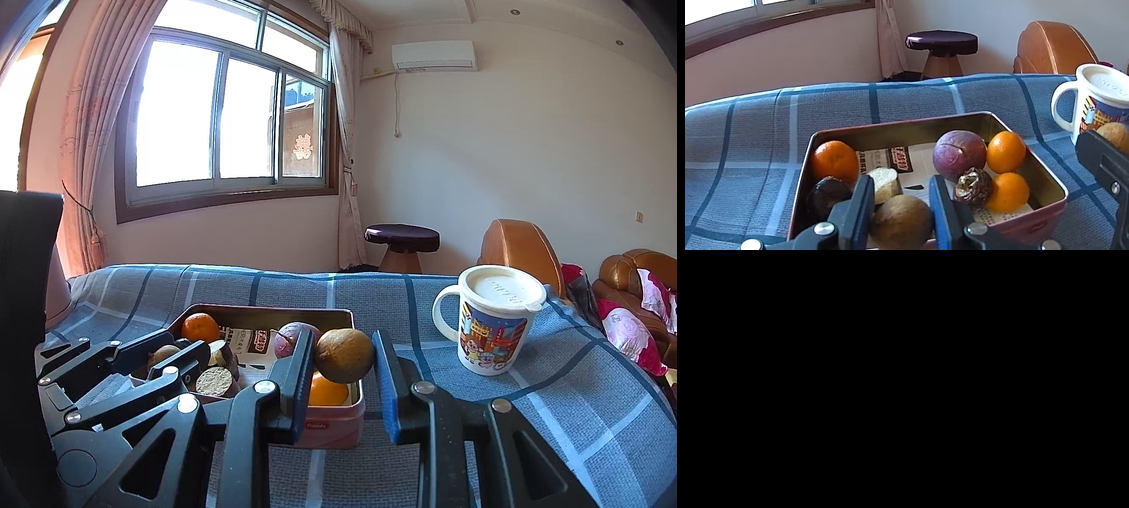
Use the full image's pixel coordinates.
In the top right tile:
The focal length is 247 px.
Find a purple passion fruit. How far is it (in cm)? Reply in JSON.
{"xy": [959, 154], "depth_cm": 20.8}
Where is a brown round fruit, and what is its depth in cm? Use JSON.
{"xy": [902, 225], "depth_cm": 9.3}
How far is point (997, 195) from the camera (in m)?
0.184
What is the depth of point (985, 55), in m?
2.271
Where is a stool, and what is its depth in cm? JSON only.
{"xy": [942, 46], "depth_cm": 180.7}
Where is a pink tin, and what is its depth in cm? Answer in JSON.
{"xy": [1049, 181], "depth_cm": 16.7}
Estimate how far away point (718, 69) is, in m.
0.936
